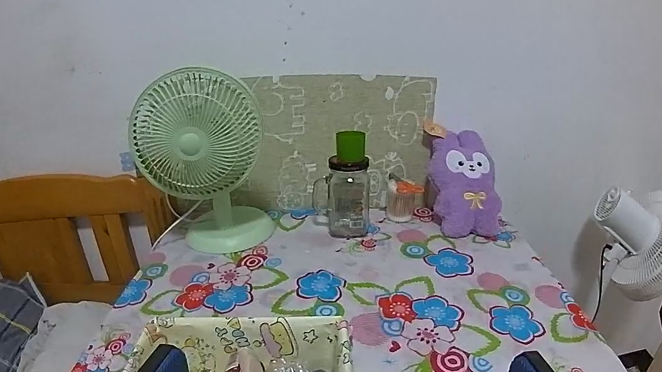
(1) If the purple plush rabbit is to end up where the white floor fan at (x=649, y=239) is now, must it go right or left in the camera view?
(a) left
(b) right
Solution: b
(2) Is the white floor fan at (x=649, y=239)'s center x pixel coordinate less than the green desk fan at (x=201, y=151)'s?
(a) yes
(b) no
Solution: b
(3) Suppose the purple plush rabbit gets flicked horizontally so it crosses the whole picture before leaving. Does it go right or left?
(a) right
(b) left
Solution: b
